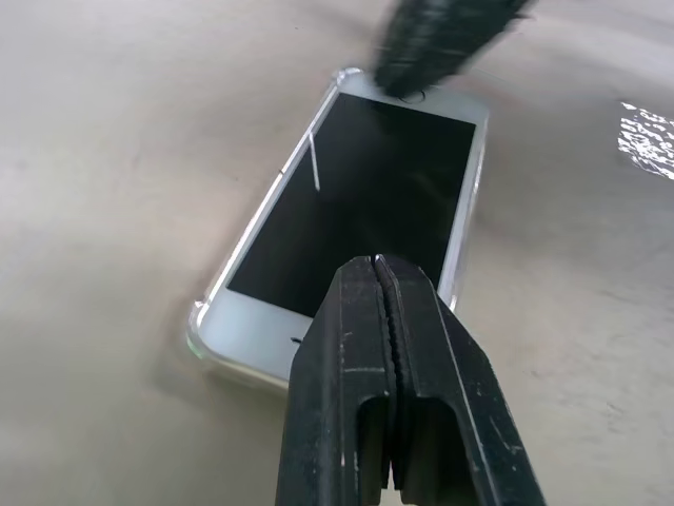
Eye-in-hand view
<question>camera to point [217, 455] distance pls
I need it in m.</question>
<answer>Approximately 0.088 metres.</answer>
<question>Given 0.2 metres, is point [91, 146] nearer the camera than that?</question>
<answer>Yes.</answer>
